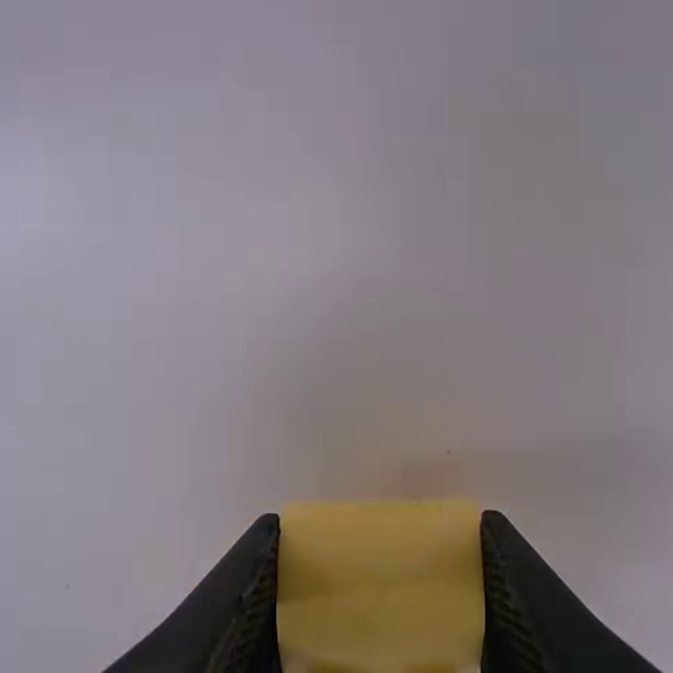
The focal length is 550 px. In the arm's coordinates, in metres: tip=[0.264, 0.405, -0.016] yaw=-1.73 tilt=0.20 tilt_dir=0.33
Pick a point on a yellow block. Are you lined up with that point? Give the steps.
Yellow block: pixel (379, 590)
Going straight down, the gripper lands at: (384, 544)
Error right in the picture ~ 0.000 m
Error up in the picture ~ 0.001 m
Picture right, in the arm's axes = (cos(yaw), sin(yaw)) = (cos(-1.73), sin(-1.73)) = (-0.159, -0.987)
Picture up, in the arm's axes = (-sin(yaw), cos(yaw)) = (0.987, -0.159)
Move = error right * picture right + error up * picture up = 0.000 * (-0.159, -0.987) + 0.001 * (0.987, -0.159) = (0.001, 0.000) m
Target = tip + move = (0.264, 0.405) + (0.001, 0.000) = (0.265, 0.405) m
Distance to move = sqrt(0.001**2 + 0.000**2) = 0.001 m
Lined up (within 0.02 m)? 0.001 < 0.02, so yes
